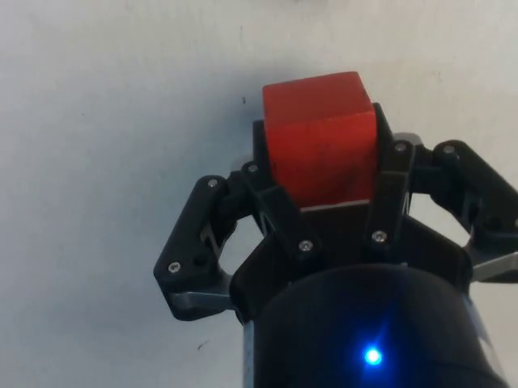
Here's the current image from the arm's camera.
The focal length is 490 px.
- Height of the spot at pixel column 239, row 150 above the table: 0mm
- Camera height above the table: 305mm
